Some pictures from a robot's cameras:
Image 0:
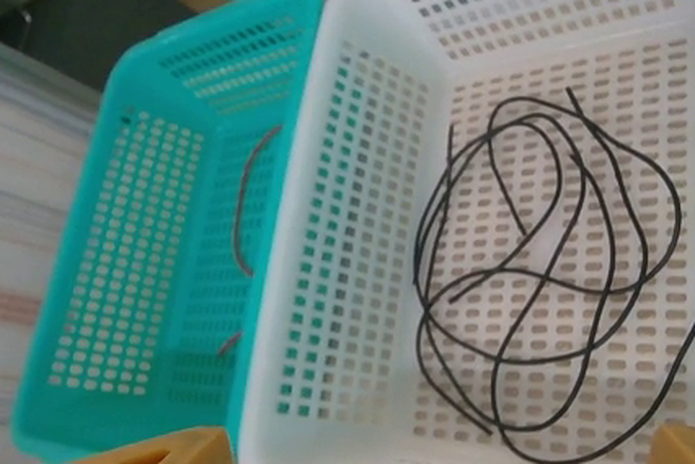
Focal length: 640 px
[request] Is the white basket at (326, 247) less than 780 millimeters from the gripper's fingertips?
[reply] yep
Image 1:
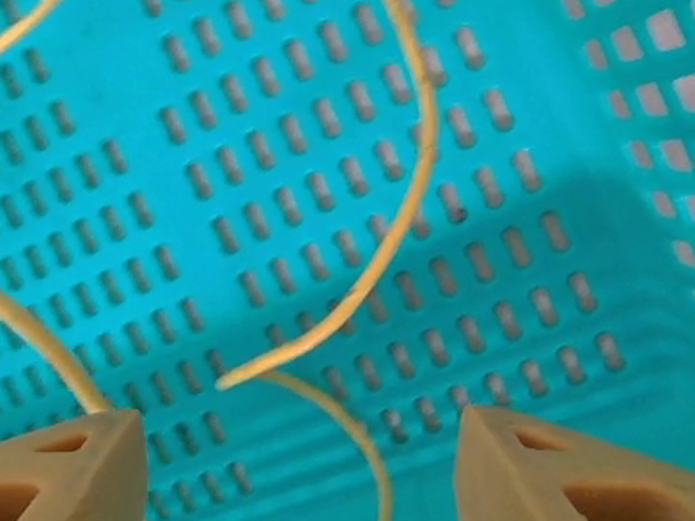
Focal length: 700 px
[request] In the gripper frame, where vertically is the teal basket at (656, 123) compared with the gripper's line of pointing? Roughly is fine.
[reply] up 27 millimeters
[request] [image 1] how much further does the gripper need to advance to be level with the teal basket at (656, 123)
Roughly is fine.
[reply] 49 millimeters
